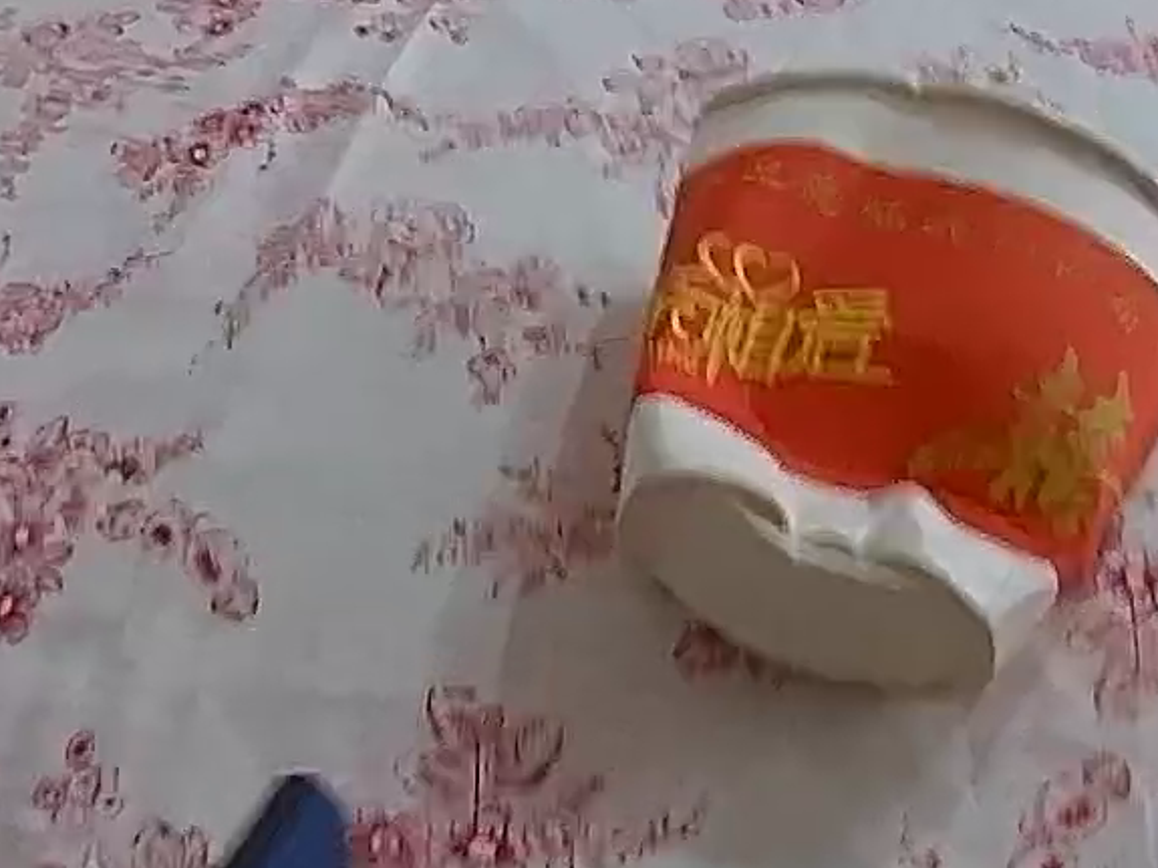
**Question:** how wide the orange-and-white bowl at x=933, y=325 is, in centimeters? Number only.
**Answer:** 7.1

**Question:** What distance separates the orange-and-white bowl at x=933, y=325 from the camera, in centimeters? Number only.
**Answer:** 16.9

